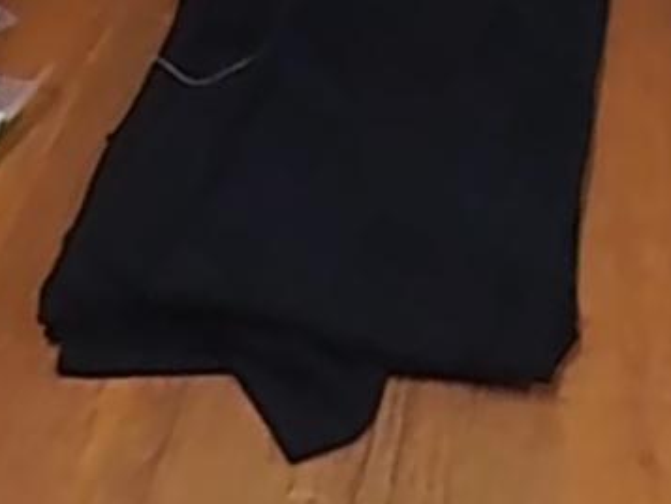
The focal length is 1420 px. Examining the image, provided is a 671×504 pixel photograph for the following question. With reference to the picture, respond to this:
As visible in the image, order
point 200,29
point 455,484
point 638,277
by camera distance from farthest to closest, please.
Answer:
point 200,29
point 638,277
point 455,484

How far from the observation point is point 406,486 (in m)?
0.946

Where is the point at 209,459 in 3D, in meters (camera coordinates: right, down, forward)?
(-0.083, 0.139, 0.981)

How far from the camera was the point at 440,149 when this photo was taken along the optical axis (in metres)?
1.194

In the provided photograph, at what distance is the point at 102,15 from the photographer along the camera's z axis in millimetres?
1332

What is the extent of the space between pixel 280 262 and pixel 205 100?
7.39 inches

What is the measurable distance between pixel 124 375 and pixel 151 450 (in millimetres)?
76

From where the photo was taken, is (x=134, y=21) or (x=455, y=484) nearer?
(x=455, y=484)

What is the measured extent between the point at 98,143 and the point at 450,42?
31.9 centimetres

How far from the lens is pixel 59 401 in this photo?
1029 millimetres

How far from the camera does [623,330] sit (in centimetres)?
101.7

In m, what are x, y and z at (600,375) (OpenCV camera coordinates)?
(0.186, 0.087, 0.991)

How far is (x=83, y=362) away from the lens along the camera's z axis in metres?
1.055

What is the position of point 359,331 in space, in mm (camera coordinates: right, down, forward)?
(18, 57, 1032)

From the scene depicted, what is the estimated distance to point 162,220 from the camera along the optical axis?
1037mm

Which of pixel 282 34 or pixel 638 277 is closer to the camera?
pixel 638 277

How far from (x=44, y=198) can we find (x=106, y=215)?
0.136 meters

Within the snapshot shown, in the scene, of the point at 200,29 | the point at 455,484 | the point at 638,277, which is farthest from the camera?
the point at 200,29

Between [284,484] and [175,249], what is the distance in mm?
185

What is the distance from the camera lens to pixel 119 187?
1.043 m

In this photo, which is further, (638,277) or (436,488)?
(638,277)

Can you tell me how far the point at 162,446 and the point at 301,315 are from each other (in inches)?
5.12

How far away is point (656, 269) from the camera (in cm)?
104.9
